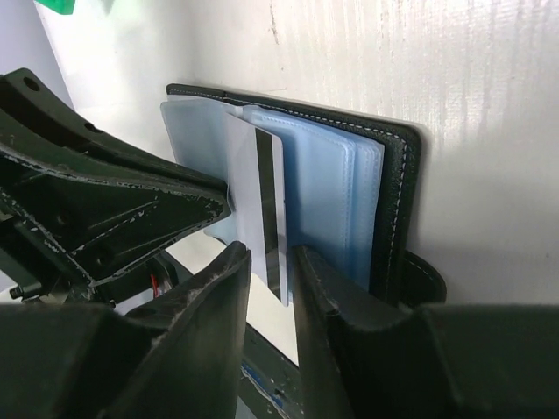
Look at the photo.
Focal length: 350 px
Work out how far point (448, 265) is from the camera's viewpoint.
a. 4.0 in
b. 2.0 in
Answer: a
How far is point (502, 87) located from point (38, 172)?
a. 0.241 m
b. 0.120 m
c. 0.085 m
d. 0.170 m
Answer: d
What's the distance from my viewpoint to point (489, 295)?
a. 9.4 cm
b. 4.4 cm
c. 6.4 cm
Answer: a
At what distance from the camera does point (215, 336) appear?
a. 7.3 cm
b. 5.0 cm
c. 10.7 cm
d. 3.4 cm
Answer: a
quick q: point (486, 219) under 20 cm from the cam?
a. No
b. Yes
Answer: b
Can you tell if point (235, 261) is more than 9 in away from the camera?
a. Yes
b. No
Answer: b
